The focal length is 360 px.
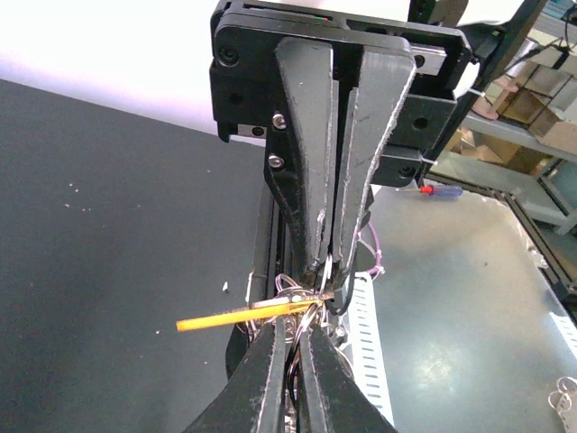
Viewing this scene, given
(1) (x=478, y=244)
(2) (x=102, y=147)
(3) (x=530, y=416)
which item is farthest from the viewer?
(1) (x=478, y=244)

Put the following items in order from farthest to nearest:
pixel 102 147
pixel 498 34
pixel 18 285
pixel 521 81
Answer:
1. pixel 521 81
2. pixel 102 147
3. pixel 498 34
4. pixel 18 285

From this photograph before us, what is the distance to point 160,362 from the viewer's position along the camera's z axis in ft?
1.159

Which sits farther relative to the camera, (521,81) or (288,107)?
(521,81)

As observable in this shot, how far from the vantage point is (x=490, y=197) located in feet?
2.733

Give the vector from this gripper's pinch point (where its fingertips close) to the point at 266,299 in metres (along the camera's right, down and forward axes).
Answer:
(-0.030, 0.067, 0.350)

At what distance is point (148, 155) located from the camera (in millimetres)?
575

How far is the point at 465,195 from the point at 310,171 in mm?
800

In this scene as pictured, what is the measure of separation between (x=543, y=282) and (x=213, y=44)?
73.8cm

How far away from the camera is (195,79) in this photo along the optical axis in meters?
0.670

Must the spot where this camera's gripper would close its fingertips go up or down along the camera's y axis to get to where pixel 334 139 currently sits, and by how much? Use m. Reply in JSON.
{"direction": "up", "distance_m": 0.058}

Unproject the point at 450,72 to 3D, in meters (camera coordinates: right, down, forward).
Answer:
(0.065, -0.060, 0.143)

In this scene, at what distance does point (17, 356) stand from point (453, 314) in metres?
0.532

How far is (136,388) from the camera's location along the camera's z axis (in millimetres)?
331

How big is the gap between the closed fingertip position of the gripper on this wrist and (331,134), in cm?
6.3

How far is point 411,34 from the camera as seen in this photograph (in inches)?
5.45

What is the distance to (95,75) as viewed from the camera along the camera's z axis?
0.666 meters

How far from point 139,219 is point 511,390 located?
1.762ft

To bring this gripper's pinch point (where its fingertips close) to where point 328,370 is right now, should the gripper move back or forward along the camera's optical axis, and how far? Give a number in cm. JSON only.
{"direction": "back", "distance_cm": 3.0}

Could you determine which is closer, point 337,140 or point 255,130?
point 337,140

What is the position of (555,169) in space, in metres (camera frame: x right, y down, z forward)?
(2.175, -0.410, 2.863)

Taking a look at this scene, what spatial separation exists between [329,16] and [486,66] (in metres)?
0.389

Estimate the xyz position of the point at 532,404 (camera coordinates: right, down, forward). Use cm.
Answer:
(31.0, 23.6, 44.7)

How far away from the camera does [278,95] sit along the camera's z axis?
12.2 cm

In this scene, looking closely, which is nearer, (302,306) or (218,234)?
(302,306)

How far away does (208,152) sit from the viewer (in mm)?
628

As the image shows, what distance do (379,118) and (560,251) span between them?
9.896 ft
